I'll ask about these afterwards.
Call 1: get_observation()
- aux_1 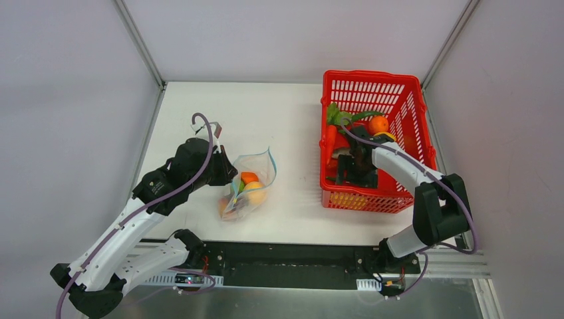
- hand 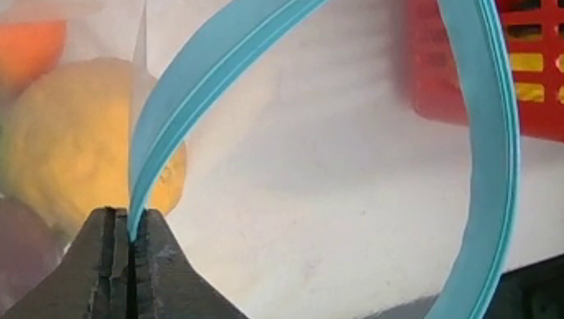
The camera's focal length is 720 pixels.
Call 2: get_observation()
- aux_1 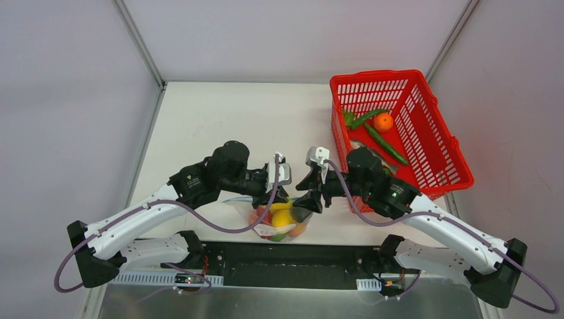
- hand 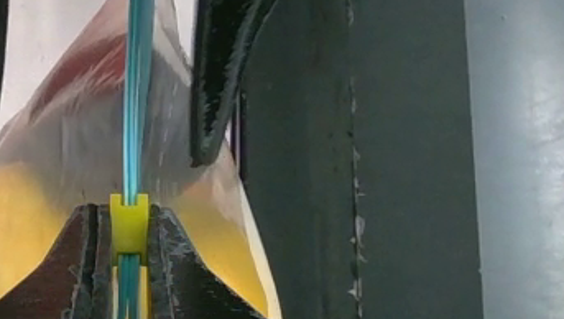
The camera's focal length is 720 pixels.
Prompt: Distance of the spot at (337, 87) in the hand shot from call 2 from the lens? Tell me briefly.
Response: 40.9 centimeters.

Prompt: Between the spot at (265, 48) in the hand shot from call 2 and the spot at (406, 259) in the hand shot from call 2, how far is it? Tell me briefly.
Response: About 13.6 centimeters apart.

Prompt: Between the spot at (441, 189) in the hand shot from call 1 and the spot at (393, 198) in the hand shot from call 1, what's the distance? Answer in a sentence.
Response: It comes to 3.7 centimeters.

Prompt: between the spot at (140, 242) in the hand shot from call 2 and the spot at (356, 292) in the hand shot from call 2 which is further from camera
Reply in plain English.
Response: The spot at (356, 292) in the hand shot from call 2, I'd say.

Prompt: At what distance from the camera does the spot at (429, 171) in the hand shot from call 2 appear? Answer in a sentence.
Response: It's about 41.1 centimeters away.

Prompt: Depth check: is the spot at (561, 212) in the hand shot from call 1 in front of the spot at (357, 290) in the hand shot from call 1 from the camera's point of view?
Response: No.

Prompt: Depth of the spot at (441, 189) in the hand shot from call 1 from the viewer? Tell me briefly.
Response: 48.3 centimeters.

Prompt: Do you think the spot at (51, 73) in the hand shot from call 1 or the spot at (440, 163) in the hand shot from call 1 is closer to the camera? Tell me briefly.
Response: The spot at (51, 73) in the hand shot from call 1.

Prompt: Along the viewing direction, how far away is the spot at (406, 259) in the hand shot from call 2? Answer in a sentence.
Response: The depth is 39.9 centimeters.

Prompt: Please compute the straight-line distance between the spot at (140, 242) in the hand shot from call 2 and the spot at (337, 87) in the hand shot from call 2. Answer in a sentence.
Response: It's about 29.9 centimeters.

